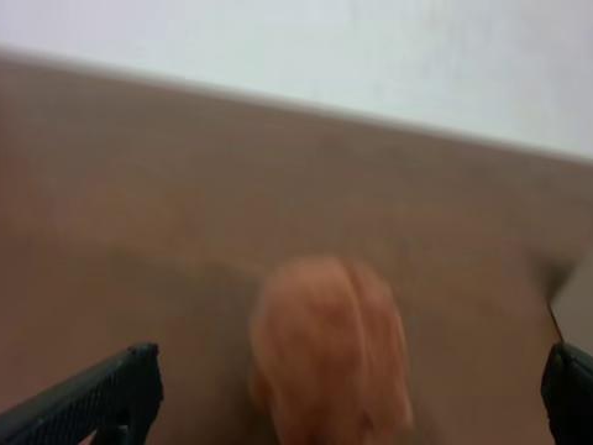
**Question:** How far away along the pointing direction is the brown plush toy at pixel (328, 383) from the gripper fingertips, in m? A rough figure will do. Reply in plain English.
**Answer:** Measured along the approach axis, the fingertips are short of the brown plush toy at pixel (328, 383) by 0.06 meters.

